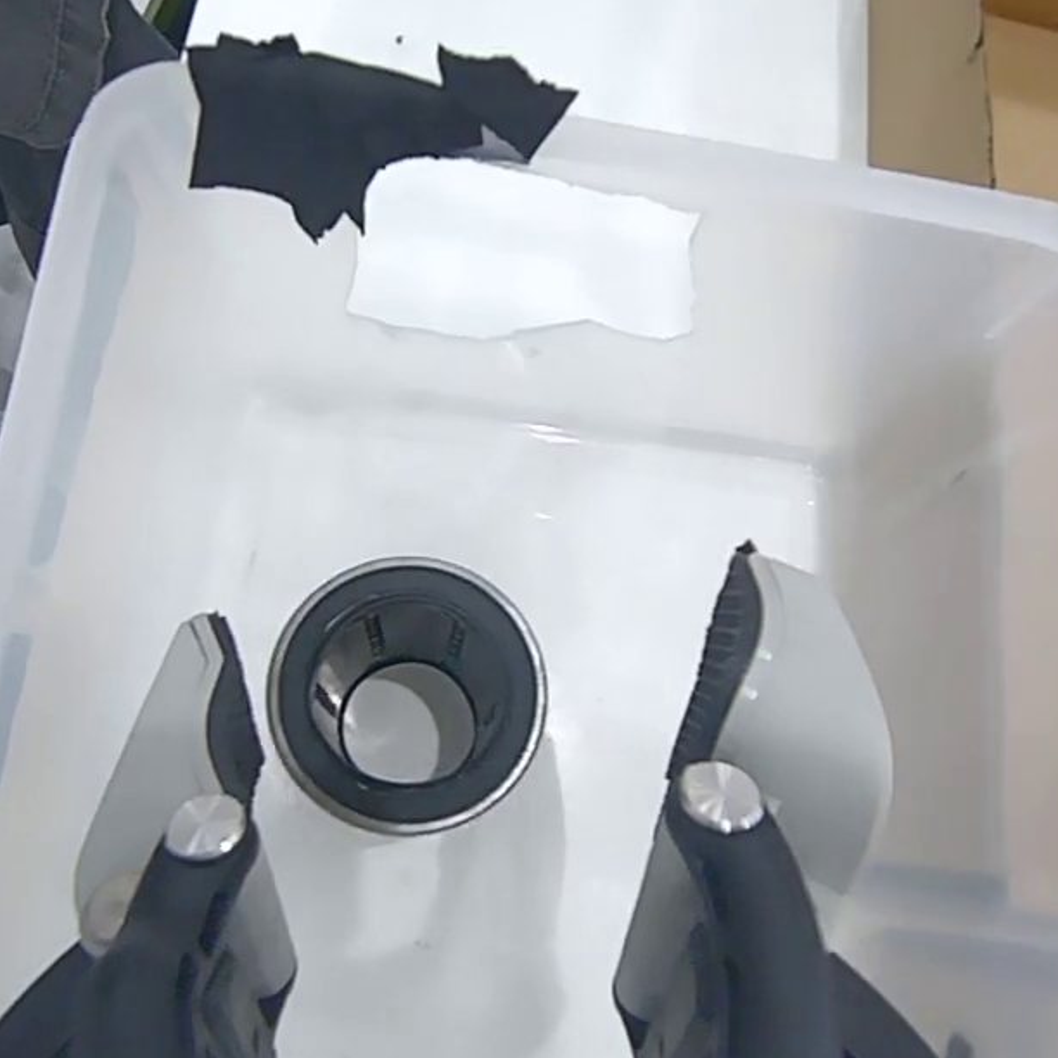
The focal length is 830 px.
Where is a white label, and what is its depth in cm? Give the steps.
Pixel: (524, 267)
Opposite edges: (360, 242), (690, 264)
Span in pixels = sqrt((690 - 360)^2 + (264 - 242)^2) = 331 px
Actual span: about 7.1 cm
Depth = focal length * actual span / span in pixels = 830 * 7.1 / 331 = 17.8 cm
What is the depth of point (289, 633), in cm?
15.2
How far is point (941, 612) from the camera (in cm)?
18.8
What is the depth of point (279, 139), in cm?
15.2
